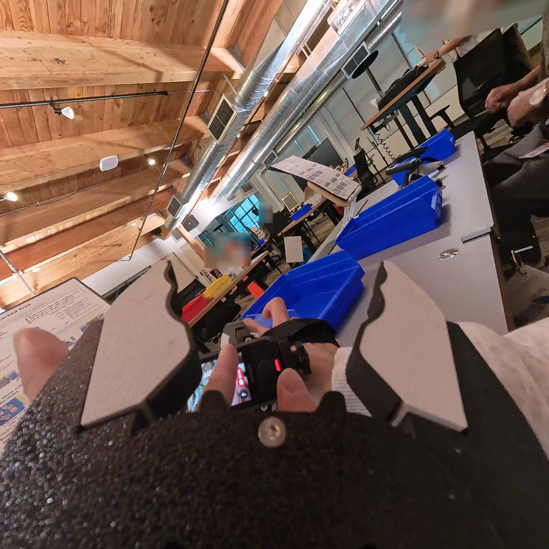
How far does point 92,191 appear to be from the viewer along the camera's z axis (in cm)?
406.0

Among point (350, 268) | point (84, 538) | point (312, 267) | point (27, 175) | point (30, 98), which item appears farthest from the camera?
point (27, 175)

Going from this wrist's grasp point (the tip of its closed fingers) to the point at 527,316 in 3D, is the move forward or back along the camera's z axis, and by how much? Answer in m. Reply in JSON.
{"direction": "forward", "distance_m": 0.204}

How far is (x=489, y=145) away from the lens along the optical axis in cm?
255.6

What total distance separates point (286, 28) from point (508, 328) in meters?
3.879

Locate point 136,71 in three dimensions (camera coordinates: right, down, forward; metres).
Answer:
(-1.447, -2.131, 2.416)

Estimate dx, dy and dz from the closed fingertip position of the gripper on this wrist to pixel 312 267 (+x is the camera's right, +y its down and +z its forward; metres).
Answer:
(0.109, -0.009, 0.507)

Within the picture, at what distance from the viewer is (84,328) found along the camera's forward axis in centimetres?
54.3

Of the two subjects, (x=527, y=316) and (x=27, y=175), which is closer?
(x=527, y=316)

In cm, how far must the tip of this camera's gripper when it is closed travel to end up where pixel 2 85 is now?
299.6

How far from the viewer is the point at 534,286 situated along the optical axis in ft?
1.246

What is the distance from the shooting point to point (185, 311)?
1.928 metres

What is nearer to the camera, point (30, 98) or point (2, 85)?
point (2, 85)

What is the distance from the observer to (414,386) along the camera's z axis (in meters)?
0.062

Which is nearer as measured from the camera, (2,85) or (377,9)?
(2,85)

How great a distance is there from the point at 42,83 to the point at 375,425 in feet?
10.375

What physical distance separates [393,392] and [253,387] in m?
0.115

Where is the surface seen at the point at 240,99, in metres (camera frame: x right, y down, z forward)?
(-0.506, -2.583, 3.408)

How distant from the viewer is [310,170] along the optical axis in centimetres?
124.0

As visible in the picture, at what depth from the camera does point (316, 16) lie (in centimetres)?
353.7

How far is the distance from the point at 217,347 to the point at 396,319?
3706 millimetres

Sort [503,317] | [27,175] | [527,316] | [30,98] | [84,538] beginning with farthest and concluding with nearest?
[27,175]
[30,98]
[527,316]
[503,317]
[84,538]

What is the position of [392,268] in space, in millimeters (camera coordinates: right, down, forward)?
(57, -3, 111)

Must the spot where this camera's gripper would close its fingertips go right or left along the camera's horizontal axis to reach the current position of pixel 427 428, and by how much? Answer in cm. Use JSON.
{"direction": "right", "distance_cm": 3.6}

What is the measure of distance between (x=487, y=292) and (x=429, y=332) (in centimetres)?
33.9

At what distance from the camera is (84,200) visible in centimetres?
394.4
